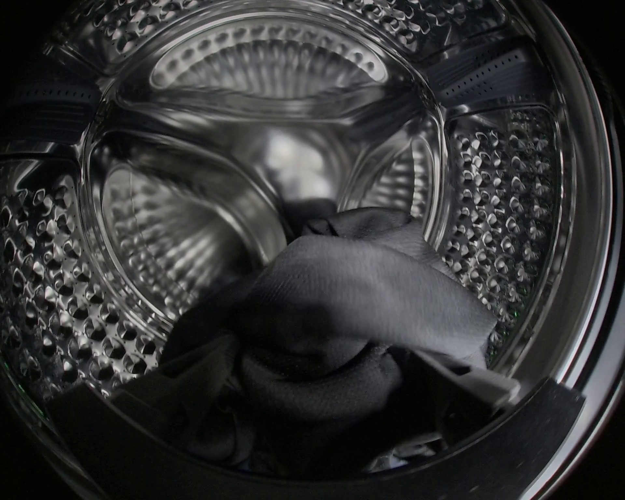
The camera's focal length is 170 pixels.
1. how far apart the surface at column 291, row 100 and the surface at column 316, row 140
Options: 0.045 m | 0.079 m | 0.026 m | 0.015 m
0.045 m
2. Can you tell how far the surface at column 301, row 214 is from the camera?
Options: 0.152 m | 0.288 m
0.152 m
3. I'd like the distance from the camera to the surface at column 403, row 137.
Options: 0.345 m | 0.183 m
0.183 m
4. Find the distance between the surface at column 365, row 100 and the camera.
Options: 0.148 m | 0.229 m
0.148 m
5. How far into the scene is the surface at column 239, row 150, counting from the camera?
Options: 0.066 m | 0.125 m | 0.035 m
0.125 m
